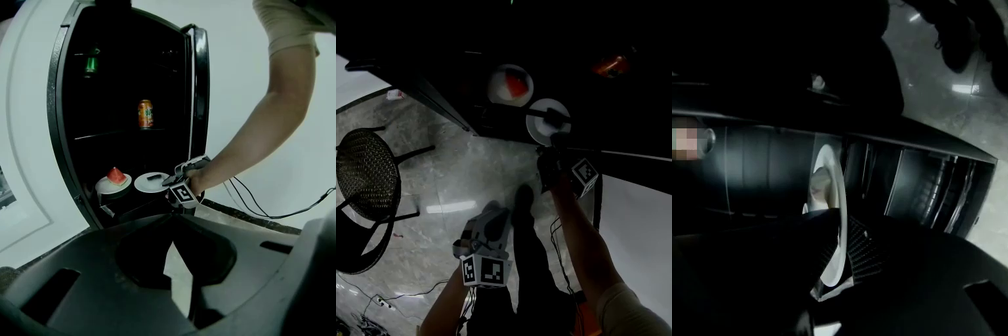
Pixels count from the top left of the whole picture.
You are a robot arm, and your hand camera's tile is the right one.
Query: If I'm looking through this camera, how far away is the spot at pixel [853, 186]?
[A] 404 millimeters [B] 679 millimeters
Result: A
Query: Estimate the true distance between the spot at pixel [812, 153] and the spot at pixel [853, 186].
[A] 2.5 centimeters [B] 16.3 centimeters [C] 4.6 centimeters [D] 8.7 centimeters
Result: B
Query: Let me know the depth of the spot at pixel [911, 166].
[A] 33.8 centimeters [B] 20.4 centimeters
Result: A
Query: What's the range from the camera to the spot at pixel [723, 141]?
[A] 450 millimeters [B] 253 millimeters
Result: B
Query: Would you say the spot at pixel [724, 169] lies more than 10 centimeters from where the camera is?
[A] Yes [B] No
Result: A
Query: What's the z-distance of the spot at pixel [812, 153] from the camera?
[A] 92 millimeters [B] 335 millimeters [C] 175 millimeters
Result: B
